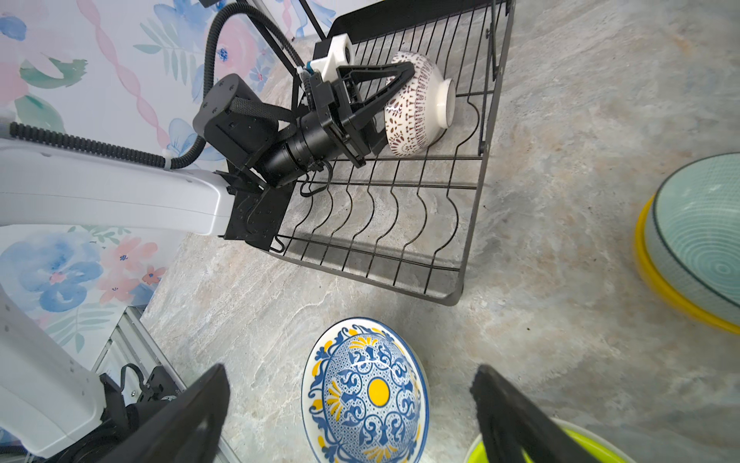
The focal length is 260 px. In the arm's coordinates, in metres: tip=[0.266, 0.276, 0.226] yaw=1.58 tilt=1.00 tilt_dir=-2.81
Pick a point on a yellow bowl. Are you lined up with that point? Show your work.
Yellow bowl: at (656, 280)
Spot straight below the gripper: (449, 373)
Gap right in the image ≈ 0.158 m
Gap up in the image ≈ 0.057 m
Image right, in the arm's axes = (cos(yaw), sin(yaw)) = (cos(1.58), sin(1.58)) = (-0.009, 1.000)
Image up, in the arm's axes = (-sin(yaw), cos(yaw)) = (-1.000, -0.009)
Move = gap right · image right + gap up · image up = 0.158 · (-0.009, 1.000) + 0.057 · (-1.000, -0.009) = (-0.058, 0.157) m
Goal = tip + move = (0.266, 0.276) + (-0.058, 0.157) = (0.208, 0.433) m
Length of the move = √((-0.058)² + 0.157²) = 0.167 m
Lined up (within 0.02 m)? 0.167 ≥ 0.02, so no
